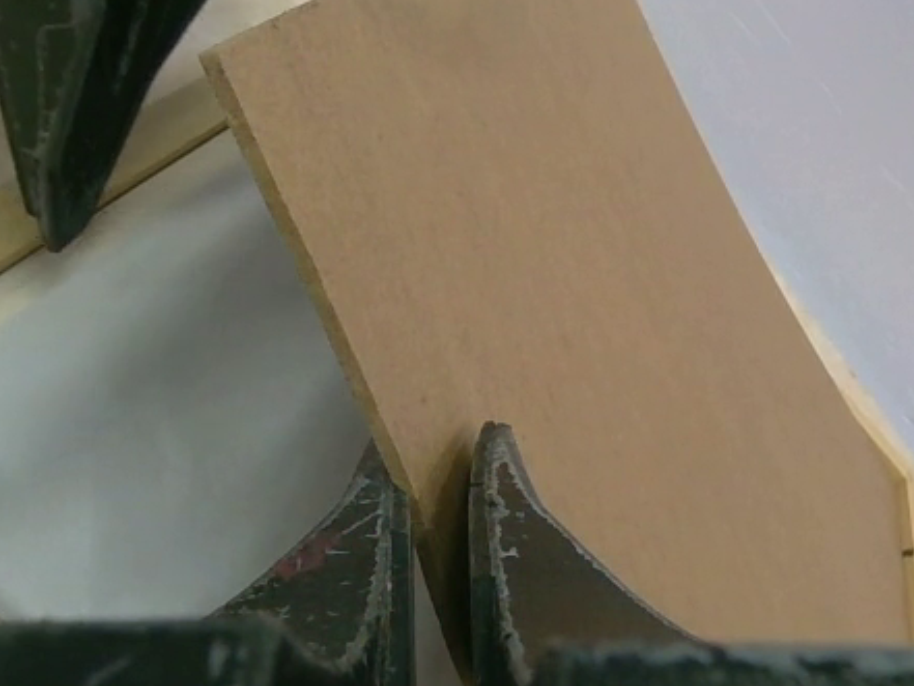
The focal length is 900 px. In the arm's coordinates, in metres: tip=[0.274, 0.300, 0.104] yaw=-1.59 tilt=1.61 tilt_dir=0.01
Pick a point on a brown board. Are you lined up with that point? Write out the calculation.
Brown board: at (533, 268)
Spot straight below the gripper: (201, 622)
Gap right in the image ≈ 0.023 m
Gap up in the image ≈ 0.060 m
Image right, in the arm's axes = (cos(yaw), sin(yaw)) = (cos(-1.59), sin(-1.59)) = (-0.019, -1.000)
Image up, in the arm's axes = (-sin(yaw), cos(yaw)) = (1.000, -0.019)
Move = gap right × image right + gap up × image up = 0.023 × (-0.019, -1.000) + 0.060 × (1.000, -0.019) = (0.060, -0.024) m
Target = tip + move = (0.274, 0.300) + (0.060, -0.024) = (0.334, 0.276) m
Length of the move = √(0.060² + (-0.024)²) = 0.065 m
Lined up (within 0.02 m)? 0.065 ≥ 0.02, so no
